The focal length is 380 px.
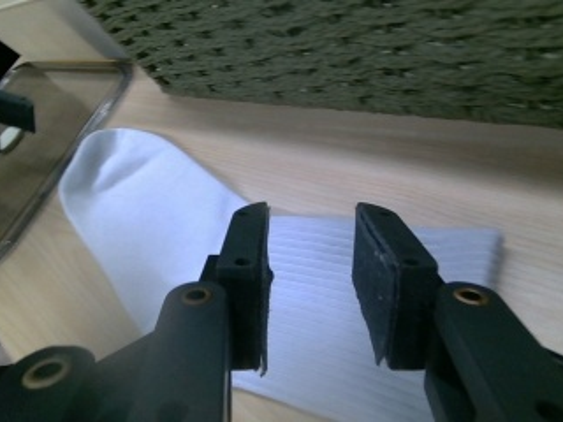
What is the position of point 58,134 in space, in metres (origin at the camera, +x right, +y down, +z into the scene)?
(-0.201, -0.069, 0.342)

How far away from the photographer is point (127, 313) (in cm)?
19.7

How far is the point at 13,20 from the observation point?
0.378m

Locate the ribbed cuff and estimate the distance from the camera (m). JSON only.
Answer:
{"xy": [315, 280], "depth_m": 0.150}

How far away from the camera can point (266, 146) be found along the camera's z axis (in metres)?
0.206

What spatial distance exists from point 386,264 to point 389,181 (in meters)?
0.089

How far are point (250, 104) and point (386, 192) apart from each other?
0.359 feet

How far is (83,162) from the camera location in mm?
254

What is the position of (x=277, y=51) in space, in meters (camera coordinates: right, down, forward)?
(-0.002, -0.074, 0.177)

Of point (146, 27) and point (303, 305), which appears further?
point (146, 27)

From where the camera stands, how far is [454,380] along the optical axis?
0.066 m

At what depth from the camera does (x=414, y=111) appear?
166 millimetres

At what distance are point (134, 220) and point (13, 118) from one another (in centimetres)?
13.6

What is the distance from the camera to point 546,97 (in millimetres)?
127

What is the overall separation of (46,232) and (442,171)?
10.42 inches

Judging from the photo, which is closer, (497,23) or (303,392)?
(497,23)

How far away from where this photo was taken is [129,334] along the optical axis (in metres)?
0.190

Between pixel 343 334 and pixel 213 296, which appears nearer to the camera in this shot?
pixel 213 296
